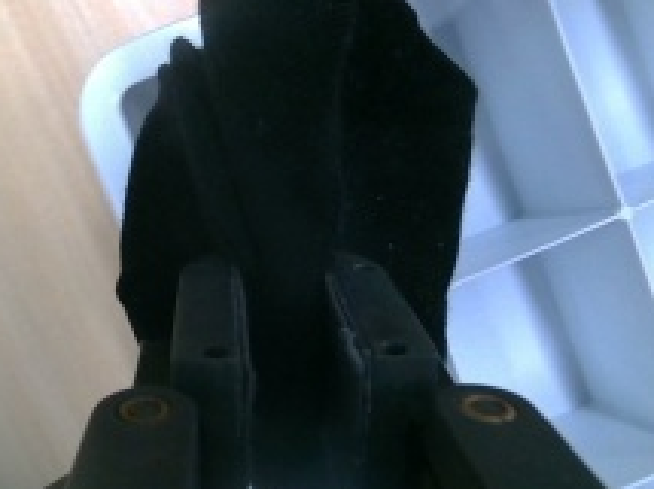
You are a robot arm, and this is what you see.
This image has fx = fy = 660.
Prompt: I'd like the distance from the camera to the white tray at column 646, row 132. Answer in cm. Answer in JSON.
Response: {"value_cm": 25.5}

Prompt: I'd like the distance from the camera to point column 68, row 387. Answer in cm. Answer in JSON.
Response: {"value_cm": 21.6}

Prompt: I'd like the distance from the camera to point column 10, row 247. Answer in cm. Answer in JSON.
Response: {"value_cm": 21.1}

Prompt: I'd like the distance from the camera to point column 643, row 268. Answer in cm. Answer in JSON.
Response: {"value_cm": 19.7}

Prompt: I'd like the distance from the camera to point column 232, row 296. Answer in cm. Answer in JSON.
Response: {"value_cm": 9.1}

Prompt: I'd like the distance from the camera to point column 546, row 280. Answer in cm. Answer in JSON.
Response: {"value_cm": 24.9}

